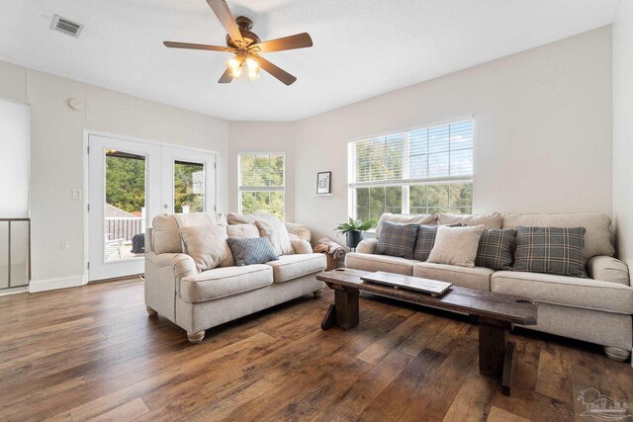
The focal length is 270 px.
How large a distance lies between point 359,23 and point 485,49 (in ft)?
4.79

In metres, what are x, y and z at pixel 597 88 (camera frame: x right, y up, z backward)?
(2.62, 1.14, -2.52)

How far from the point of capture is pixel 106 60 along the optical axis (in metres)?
3.03

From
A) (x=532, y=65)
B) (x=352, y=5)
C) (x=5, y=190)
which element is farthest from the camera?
(x=5, y=190)

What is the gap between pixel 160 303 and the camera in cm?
235

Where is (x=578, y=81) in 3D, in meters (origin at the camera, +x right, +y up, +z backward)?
(2.52, 1.25, -2.61)

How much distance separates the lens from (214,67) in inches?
126

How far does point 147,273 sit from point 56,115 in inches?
103

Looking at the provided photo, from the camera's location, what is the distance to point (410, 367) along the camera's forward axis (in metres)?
1.71

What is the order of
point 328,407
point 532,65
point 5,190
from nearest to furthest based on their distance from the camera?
point 328,407 → point 532,65 → point 5,190

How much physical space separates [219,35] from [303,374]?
9.65ft

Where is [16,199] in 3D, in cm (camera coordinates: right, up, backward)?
(-394, 16, -355)

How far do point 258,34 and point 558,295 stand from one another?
3.31 m

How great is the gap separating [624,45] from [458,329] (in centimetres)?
258

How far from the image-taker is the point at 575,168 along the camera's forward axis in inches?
104

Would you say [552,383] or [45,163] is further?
[45,163]

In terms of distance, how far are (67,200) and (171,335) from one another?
2.70 meters

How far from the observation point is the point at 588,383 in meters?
1.54

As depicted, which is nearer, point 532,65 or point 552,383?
point 552,383

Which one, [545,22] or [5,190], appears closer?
[545,22]

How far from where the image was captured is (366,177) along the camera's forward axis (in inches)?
167

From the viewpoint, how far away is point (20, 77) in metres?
3.19

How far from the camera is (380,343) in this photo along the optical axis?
6.61 ft
